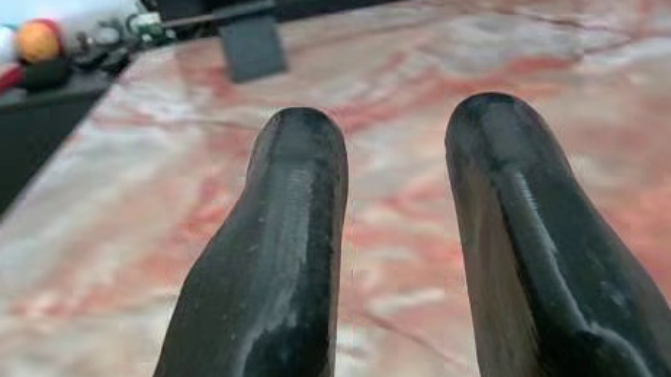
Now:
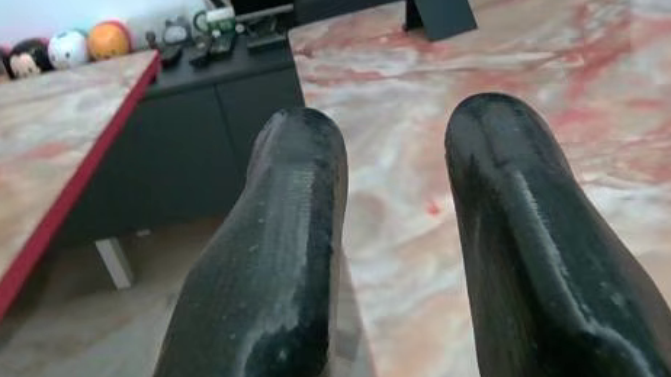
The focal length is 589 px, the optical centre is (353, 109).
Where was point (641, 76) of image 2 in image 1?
[365, 154]
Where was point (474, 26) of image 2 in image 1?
[282, 69]
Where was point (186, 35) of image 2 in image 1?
[118, 37]
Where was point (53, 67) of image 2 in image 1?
out of view
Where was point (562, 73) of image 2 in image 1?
hidden
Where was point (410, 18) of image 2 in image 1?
[230, 53]
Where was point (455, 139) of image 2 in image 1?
on the gripper
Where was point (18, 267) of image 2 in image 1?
out of view
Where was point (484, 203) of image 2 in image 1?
on the gripper
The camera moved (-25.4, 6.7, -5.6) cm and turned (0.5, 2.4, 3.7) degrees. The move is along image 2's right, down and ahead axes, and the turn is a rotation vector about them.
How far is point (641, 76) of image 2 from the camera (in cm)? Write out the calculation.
In image 1: (365, 154)
Lens distortion: small
Without the rotation = (365, 154) rotated by (-0.5, -2.4, -3.7) degrees = (343, 159)
Parallax in x = 343 − 641 = -298 px
Pixels from centre = 343 − 353 = -10 px
Depth = (focal length × move right − pixels from centre × move ahead) / parallax = (589 × (-25.4) − (-10) × (-5.6)) / (-298) = (-14960.6 − 56) / (-298) = -15016.6 / (-298) = 50.4 cm
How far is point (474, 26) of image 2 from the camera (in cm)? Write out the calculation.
In image 1: (282, 69)
Lens distortion: small
Without the rotation = (282, 69) rotated by (-0.5, -2.4, -3.7) degrees = (255, 79)
Parallax in x = 255 − 474 = -219 px
Pixels from centre = 255 − 353 = -98 px
Depth = (focal length × move right − pixels from centre × move ahead) / parallax = (589 × (-25.4) − (-98) × (-5.6)) / (-219) = (-14960.6 − 548.8) / (-219) = -15509.4 / (-219) = 70.8 cm
